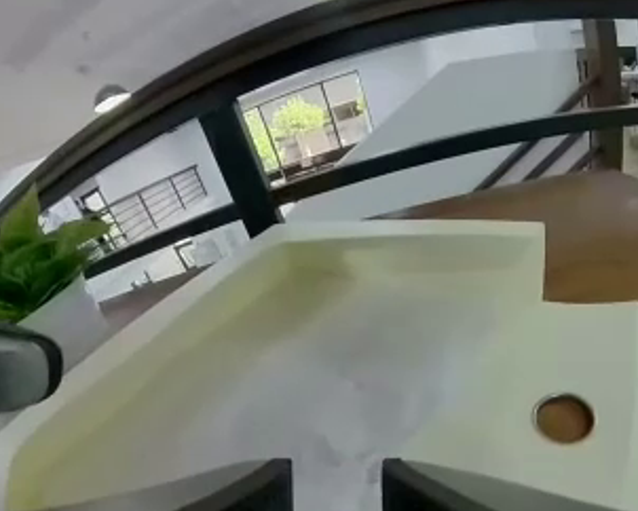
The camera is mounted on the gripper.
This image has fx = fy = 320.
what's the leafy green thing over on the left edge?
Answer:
it's a plant in a white pot.
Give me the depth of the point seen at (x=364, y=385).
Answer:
Close to 16.6 centimeters.
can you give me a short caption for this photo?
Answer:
a robot gripper's view over a pale basin, with dark railings and a bright room behind it.
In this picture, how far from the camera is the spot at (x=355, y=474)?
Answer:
Around 11.9 centimeters.
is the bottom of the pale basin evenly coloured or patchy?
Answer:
it's patchy, with cloudy whitish-grey areas and a yellower tint toward the sides.
